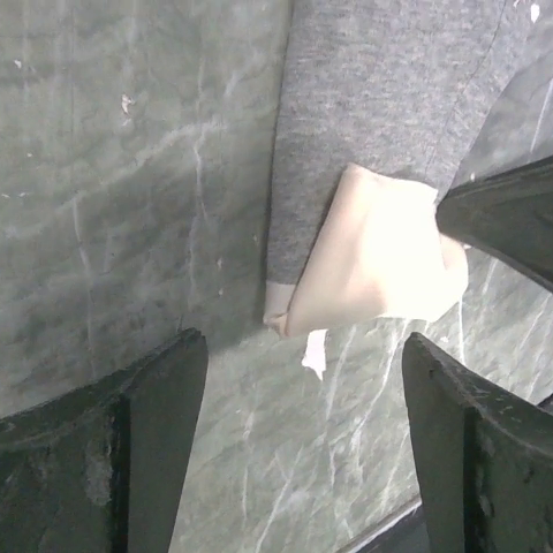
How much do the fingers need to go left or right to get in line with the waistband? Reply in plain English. That's 2.2 cm right.
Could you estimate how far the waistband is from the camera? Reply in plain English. About 15.8 cm from the camera.
